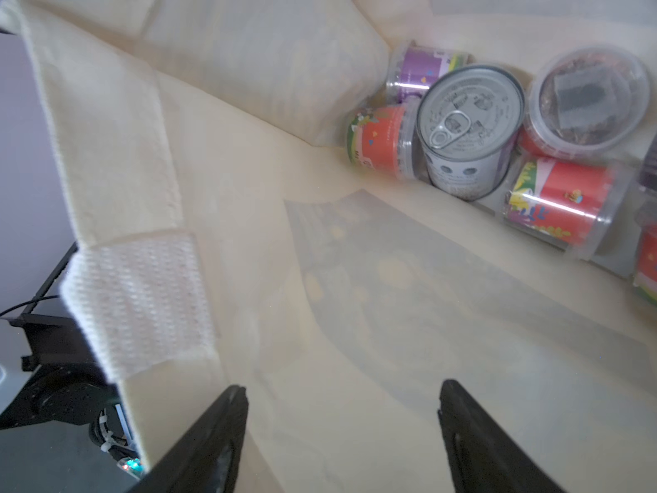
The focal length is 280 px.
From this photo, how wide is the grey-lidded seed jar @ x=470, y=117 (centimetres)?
Somewhere near 7.5 centimetres.
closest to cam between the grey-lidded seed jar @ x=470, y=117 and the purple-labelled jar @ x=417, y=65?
The grey-lidded seed jar is nearer.
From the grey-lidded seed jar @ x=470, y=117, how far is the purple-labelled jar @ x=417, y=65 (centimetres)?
About 7.9 centimetres apart.
